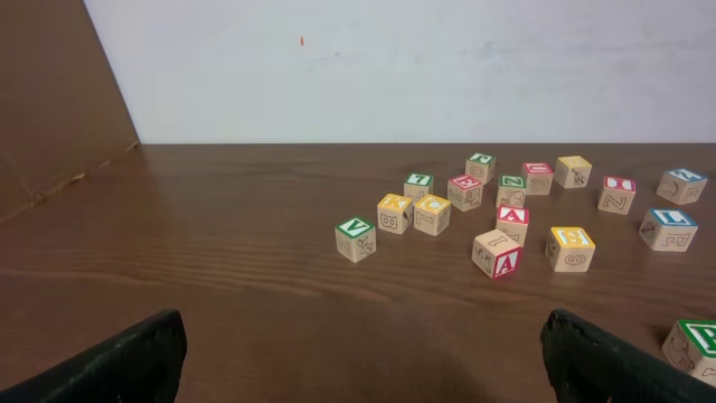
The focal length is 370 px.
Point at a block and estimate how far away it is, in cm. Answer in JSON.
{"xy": [667, 230], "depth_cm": 33.7}
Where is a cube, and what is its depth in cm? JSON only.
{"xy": [496, 250], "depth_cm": 32.2}
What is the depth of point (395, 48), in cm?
54.4
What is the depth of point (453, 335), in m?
0.28
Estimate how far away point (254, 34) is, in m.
0.56
